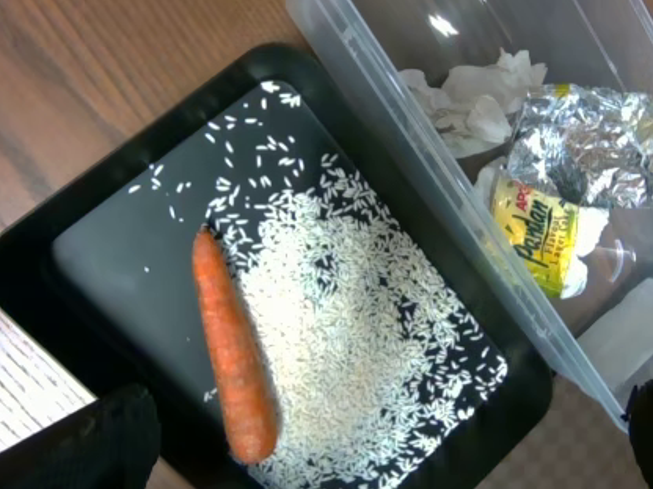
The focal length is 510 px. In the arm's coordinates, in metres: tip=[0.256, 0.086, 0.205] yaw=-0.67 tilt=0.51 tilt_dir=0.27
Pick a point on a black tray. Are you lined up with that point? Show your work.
Black tray: pixel (52, 289)
Going straight down, the gripper lands at: (272, 269)
Offset right in the picture ≈ -0.113 m
Offset up in the picture ≈ -0.008 m
Picture right, in the arm's axes = (cos(yaw), sin(yaw)) = (cos(-0.67), sin(-0.67)) = (0.784, -0.621)
Picture up, in the arm's axes = (-sin(yaw), cos(yaw)) = (0.621, 0.784)
Move = offset right * picture right + offset up * picture up = -0.113 * (0.784, -0.621) + (-0.008) * (0.621, 0.784) = (-0.094, 0.064) m
Goal = tip + move = (0.256, 0.086) + (-0.094, 0.064) = (0.162, 0.150) m
Length of the move = sqrt((-0.094)^2 + 0.064^2) = 0.114 m
Lined up (within 0.02 m)? 0.114 >= 0.02, so no
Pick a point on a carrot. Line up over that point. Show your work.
Carrot: pixel (234, 353)
Going straight down, the gripper lands at: (272, 269)
Offset right in the picture ≈ -0.021 m
Offset up in the picture ≈ -0.042 m
Picture right, in the arm's axes = (cos(yaw), sin(yaw)) = (cos(-0.67), sin(-0.67)) = (0.784, -0.621)
Picture up, in the arm's axes = (-sin(yaw), cos(yaw)) = (0.621, 0.784)
Move = offset right * picture right + offset up * picture up = -0.021 * (0.784, -0.621) + (-0.042) * (0.621, 0.784) = (-0.043, -0.020) m
Goal = tip + move = (0.256, 0.086) + (-0.043, -0.020) = (0.213, 0.066) m
Length of the move = sqrt((-0.043)^2 + (-0.020)^2) = 0.047 m
Lined up already (within 0.02 m)? 0.047 >= 0.02, so no
